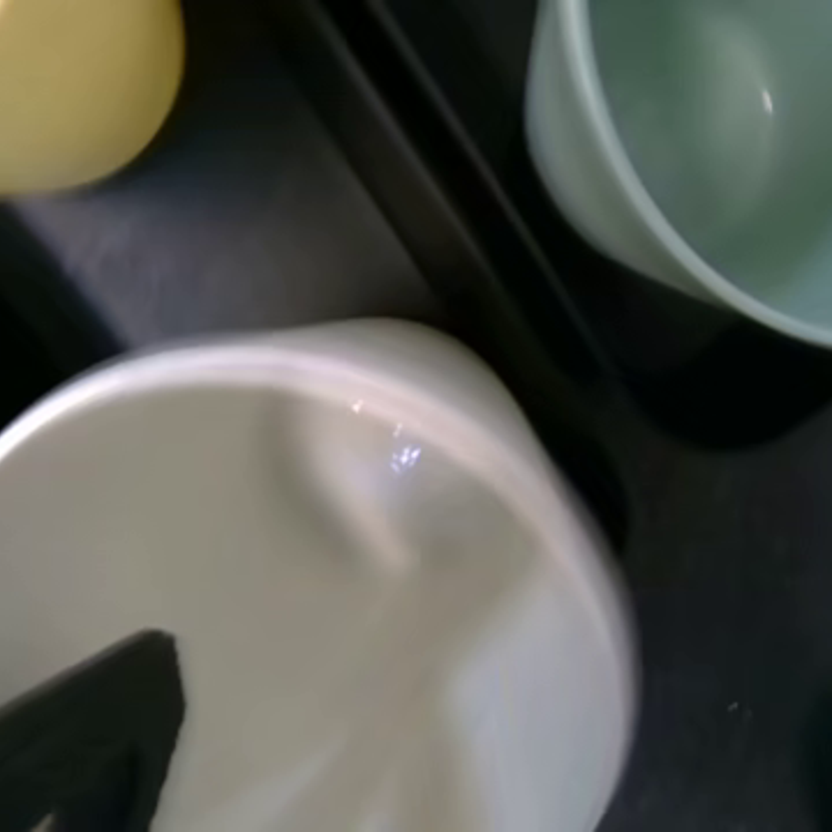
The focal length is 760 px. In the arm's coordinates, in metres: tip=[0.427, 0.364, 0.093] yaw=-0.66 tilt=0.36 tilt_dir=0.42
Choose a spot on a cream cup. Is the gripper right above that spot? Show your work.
Cream cup: at (255, 613)
Spot straight below the gripper: (448, 526)
Error right in the image ≈ -0.038 m
Error up in the image ≈ -0.015 m
Image right, in the arm's axes = (cos(yaw), sin(yaw)) = (cos(-0.66), sin(-0.66)) = (0.790, -0.613)
Image up, in the arm's axes = (-sin(yaw), cos(yaw)) = (0.613, 0.790)
Move = error right × image right + error up × image up = -0.038 × (0.790, -0.613) + (-0.015) × (0.613, 0.790) = (-0.039, 0.011) m
Goal = tip + move = (0.427, 0.364) + (-0.039, 0.011) = (0.388, 0.375) m
Distance to move = √((-0.039)² + 0.011²) = 0.041 m
Lined up (within 0.02 m)? 0.041 ≥ 0.02, so no
